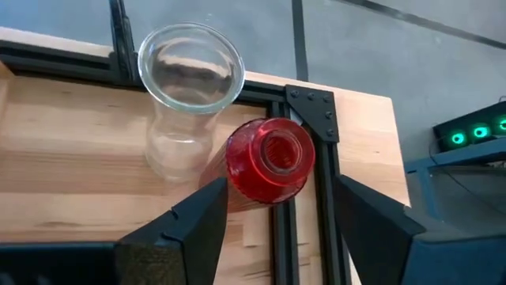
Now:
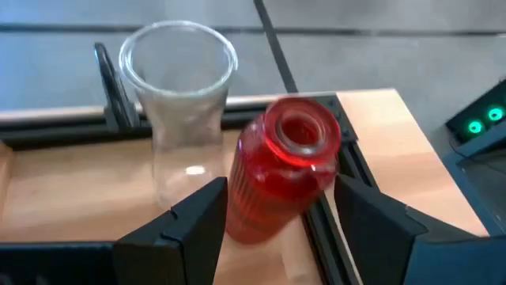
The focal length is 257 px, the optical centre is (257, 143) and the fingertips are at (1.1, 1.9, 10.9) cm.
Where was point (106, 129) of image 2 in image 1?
[108, 75]
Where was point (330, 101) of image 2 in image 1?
[325, 99]
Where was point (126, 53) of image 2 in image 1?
[148, 47]
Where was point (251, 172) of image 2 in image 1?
[230, 166]
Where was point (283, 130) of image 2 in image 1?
[266, 148]
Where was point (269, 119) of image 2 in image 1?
[258, 135]
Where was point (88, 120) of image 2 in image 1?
[92, 61]
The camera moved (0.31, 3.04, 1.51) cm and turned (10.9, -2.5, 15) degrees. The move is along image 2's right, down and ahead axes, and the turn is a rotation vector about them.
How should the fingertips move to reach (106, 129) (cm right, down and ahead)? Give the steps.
In image 1: (108, 75)
Lens distortion: small
Corrected for the turn = (108, 75) rotated by (-10.9, 2.5, -15) degrees = (119, 163)
Shift in y = 163 - 129 = 34 px
Pixels from centre = 163 - 143 = 20 px
Depth = (focal length · move down - pixels from centre · move ahead) / shift = (257 · 3.04 - 20 · 1.51) / 34 = (781.28 - 30.2) / 34 = 751.08 / 34 = 22.1 cm
Right of the camera ≈ -13.2 cm
Down from the camera ≈ -1.2 cm
From the fingertips = (right, down, depth) - fingertips = (-13.2, -1.2, 22.1) - (1.1, 1.9, 10.9) = (-14.3, -3.1, 11.2) cm
Would closing now pinch that exact spot? no
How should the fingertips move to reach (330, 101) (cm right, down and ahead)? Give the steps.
In image 1: (325, 99)
Lens distortion: small
Corrected for the turn = (325, 99) rotated by (-10.9, 2.5, -15) degrees = (328, 130)
Shift in y = 130 - 101 = 29 px
Pixels from centre = 130 - 143 = -13 px
Depth = (focal length · move down - pixels from centre · move ahead) / shift = (257 · 3.04 - (-13) · 1.51) / 29 = (781.28 - (-19.63)) / 29 = 800.91 / 29 = 27.6 cm
Right of the camera = (x - centre x) · depth / focal length = (330 - 257) · 27.6 / 257 = 7.8 cm
Down from the camera = (y - centre y) · depth / focal length = (101 - 143) · 27.6 / 257 = -4.5 cm
From the fingertips = (right, down, depth) - fingertips = (7.8, -4.5, 27.6) - (1.1, 1.9, 10.9) = (6.7, -6.4, 16.7) cm
Would closing now pinch that exact spot? no
